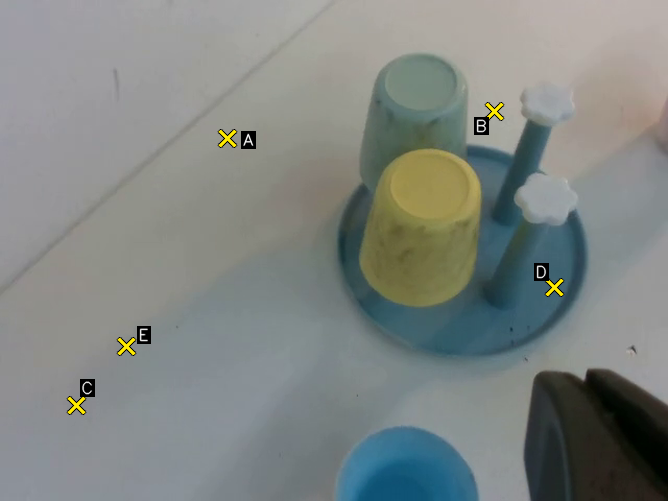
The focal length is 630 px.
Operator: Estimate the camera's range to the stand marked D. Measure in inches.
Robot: It's 18.8 inches away.
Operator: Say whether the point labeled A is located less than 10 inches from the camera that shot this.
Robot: No.
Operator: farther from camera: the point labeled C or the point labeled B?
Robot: Probably the point labeled B.
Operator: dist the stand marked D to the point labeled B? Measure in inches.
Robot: Estimated: 7.2 inches.
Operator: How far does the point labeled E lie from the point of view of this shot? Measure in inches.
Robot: Somewhere near 18.9 inches.
